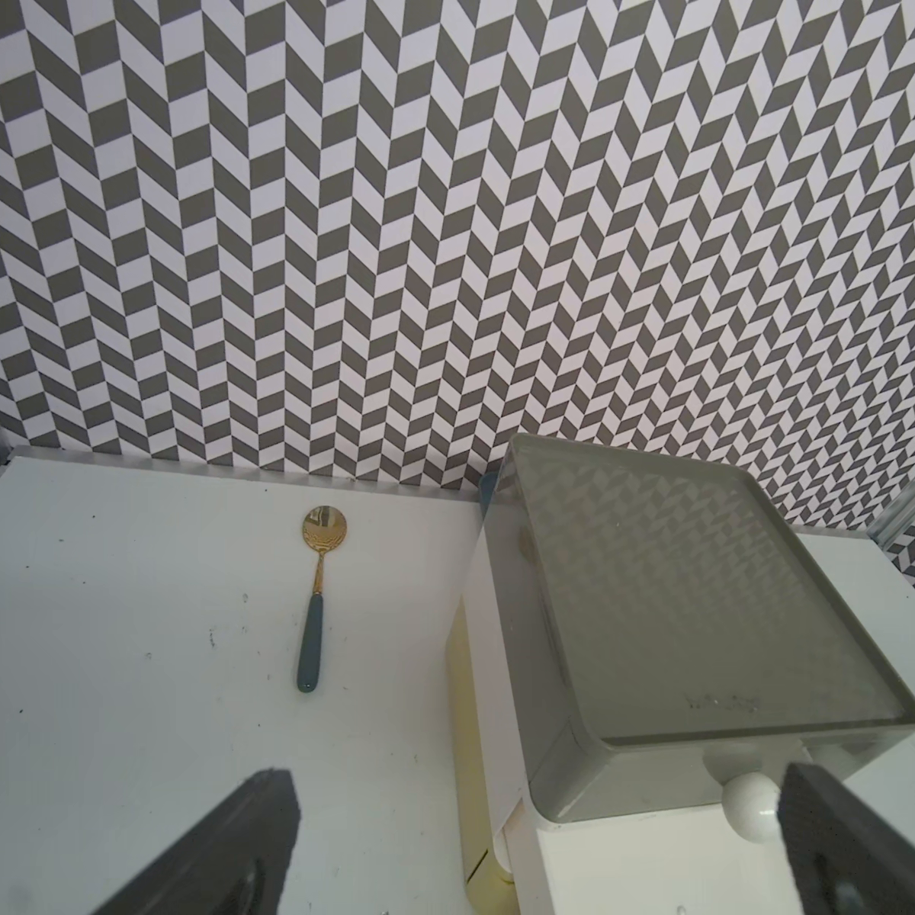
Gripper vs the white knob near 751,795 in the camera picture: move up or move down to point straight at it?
Down.
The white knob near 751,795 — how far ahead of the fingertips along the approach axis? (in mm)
95 mm.
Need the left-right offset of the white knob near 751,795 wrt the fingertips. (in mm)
113 mm to the right.
